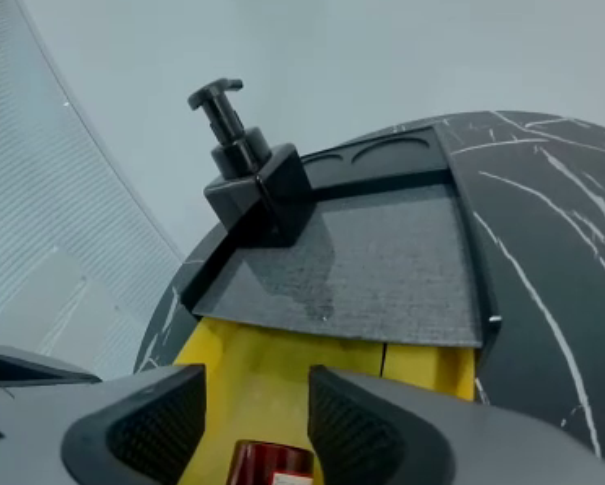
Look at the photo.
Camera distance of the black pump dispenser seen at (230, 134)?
17.6 cm.
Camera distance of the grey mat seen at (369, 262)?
16.1 cm.
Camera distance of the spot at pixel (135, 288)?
84.7 cm.
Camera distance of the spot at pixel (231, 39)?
52.9 cm.
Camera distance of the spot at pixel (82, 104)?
63.3 cm.
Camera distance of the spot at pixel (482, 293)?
11.1 cm.
